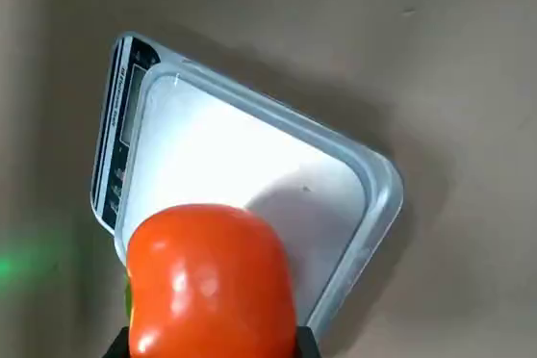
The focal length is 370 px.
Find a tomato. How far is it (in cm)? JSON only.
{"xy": [213, 329], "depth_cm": 12.7}
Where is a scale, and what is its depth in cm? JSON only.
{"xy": [190, 137], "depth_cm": 20.3}
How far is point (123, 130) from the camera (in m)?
0.25
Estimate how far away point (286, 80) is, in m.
0.20
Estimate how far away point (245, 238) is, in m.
0.14
